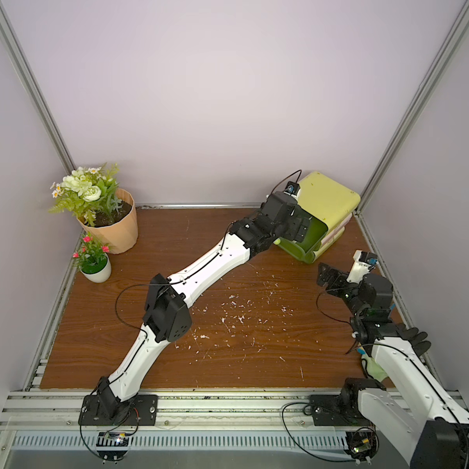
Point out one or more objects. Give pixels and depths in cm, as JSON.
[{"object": "pink flowers small plant", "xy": [92, 257], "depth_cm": 95.4}, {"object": "small white flower pot", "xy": [101, 275], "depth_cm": 94.9}, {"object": "white flowers green plant", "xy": [92, 194], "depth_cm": 84.4}]
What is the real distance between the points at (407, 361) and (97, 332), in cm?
81.3
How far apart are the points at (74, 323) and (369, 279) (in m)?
0.868
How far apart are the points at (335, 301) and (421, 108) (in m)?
0.681
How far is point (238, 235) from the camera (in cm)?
61.9
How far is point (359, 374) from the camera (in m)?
0.808
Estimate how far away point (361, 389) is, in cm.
63.8
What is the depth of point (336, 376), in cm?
79.8
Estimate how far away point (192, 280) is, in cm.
55.9
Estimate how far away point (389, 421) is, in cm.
53.6
